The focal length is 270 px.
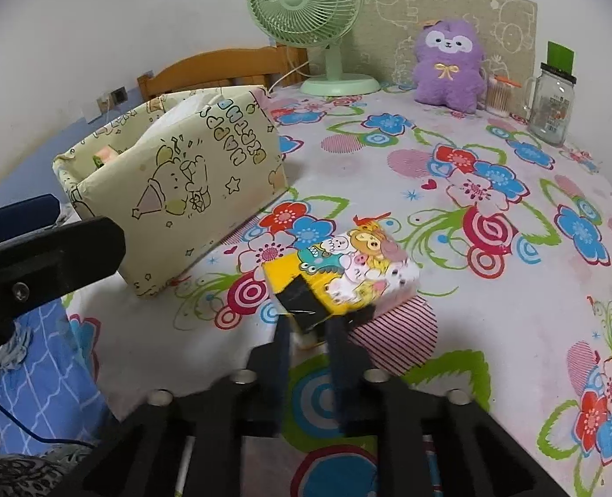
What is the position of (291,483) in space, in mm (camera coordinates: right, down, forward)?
(-7, 104, 87)

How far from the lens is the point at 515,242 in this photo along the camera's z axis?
0.167m

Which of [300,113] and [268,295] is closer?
[268,295]

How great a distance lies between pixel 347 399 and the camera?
0.070m

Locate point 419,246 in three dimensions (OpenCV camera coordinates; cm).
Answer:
(7.9, -0.2, 17.8)

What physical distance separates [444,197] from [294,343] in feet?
0.577

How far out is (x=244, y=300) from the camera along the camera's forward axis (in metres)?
0.164

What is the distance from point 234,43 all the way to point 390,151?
0.750 metres

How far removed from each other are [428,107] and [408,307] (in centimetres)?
40.5

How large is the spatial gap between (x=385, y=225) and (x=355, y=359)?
0.130 meters

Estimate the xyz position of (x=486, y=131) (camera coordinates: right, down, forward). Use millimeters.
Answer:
(274, -180, 320)

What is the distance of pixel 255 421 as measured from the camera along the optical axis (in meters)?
0.061

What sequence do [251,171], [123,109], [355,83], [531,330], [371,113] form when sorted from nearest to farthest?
[531,330]
[251,171]
[371,113]
[355,83]
[123,109]

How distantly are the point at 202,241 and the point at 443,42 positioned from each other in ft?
1.722

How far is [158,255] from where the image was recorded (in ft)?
0.522

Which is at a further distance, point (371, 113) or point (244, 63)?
point (244, 63)

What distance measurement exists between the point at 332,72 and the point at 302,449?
60.9 cm

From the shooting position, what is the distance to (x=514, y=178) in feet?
0.747

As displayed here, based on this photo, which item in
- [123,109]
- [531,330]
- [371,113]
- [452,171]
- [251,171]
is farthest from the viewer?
[123,109]

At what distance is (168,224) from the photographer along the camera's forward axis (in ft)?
0.512

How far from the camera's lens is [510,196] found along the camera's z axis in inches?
8.15

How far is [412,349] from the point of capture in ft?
0.417

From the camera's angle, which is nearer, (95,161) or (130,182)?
(130,182)
